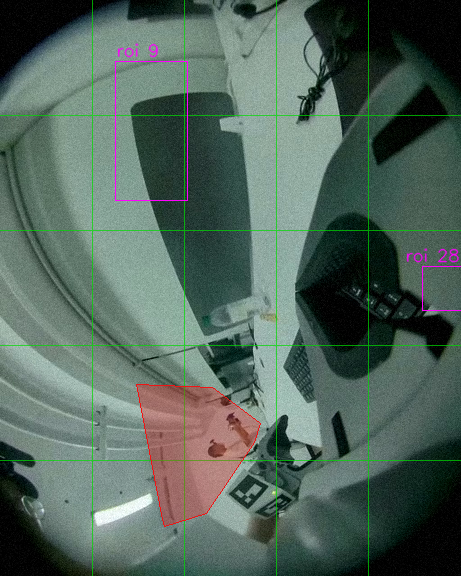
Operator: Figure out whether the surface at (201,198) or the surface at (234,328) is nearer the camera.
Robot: the surface at (201,198)
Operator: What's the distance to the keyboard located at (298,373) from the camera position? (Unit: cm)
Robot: 31.0 centimetres
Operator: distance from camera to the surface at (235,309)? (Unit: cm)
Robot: 41.0 centimetres
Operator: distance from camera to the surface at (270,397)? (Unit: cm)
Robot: 77.9 centimetres
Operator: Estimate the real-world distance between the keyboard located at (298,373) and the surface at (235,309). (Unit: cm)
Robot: 25.6 centimetres
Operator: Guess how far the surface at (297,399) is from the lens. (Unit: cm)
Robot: 38.2 centimetres
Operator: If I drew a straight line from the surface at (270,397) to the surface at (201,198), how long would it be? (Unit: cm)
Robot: 114.7 centimetres
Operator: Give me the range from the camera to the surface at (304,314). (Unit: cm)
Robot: 9.2 centimetres
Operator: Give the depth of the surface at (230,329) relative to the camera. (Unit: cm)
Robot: 111.7 centimetres
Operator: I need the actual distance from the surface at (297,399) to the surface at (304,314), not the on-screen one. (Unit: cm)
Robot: 51.6 centimetres
